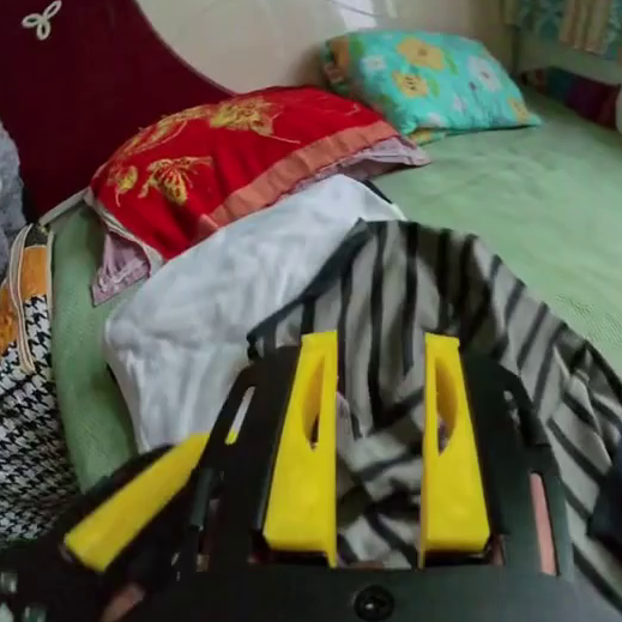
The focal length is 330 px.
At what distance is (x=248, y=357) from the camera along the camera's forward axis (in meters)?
0.329

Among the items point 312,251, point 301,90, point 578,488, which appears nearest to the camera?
point 578,488

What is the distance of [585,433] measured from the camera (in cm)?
25.0

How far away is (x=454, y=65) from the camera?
754mm

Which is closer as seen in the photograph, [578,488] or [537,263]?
[578,488]

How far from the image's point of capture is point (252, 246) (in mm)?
385

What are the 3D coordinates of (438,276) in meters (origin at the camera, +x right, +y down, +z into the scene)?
(0.137, -0.040, 0.346)

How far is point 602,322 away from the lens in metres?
0.343

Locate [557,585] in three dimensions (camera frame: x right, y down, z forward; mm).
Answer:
(39, 46, 32)

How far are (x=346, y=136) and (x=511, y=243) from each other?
38.8cm

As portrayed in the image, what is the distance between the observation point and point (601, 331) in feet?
1.095

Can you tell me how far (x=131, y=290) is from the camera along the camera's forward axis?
523mm

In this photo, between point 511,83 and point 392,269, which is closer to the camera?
point 392,269

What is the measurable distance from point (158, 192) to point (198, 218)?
0.097 m

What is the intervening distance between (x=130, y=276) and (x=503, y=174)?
0.781 metres

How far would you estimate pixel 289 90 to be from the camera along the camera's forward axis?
0.759 m

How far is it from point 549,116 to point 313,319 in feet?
4.221

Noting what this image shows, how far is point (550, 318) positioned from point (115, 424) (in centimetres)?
55.1

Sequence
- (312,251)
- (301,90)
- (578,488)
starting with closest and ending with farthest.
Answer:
(578,488) → (312,251) → (301,90)

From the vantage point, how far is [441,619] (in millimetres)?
34

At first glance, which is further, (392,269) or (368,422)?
(392,269)

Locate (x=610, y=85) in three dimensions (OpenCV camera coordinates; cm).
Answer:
(112.4, -98.7, 81.7)

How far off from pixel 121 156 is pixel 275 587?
2.494ft
